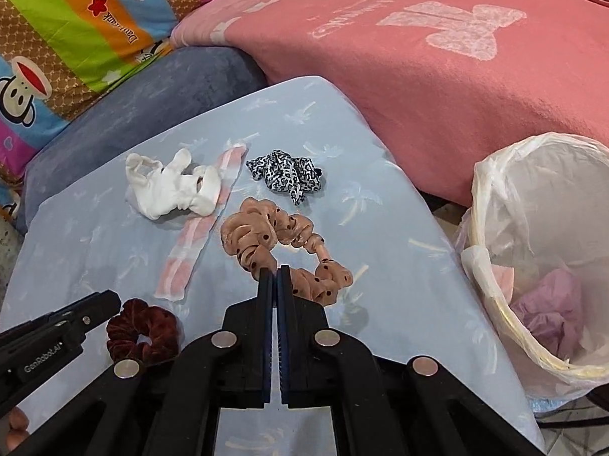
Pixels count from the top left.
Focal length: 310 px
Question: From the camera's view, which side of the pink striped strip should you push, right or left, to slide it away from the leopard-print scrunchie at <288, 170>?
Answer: right

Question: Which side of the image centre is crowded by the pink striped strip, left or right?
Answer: left

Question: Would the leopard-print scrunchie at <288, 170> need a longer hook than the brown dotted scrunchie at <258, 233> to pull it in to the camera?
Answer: yes

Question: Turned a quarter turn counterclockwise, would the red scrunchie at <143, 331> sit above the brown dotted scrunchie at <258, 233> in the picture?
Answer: no

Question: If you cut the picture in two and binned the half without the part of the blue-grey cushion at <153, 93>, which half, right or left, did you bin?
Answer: right

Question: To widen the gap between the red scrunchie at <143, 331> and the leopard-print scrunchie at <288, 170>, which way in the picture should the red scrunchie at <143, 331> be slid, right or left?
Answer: left

